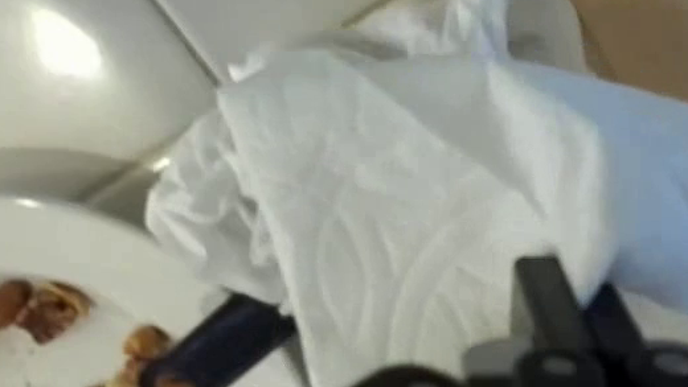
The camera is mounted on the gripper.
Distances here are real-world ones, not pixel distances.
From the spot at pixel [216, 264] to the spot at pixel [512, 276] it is 4 inches.
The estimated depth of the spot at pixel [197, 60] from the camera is 12 inches.
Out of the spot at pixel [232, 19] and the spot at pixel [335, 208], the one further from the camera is the spot at pixel [232, 19].
